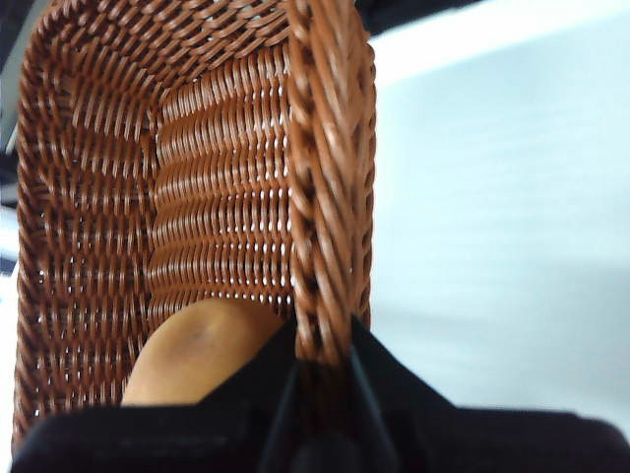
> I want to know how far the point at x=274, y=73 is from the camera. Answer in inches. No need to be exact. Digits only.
8
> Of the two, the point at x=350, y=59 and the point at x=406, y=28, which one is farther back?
point at x=406, y=28
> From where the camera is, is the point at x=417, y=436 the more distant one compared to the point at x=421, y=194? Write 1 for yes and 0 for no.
0
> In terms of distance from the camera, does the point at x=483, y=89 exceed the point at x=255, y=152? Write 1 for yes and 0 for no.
1
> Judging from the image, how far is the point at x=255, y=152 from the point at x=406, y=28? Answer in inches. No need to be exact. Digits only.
11
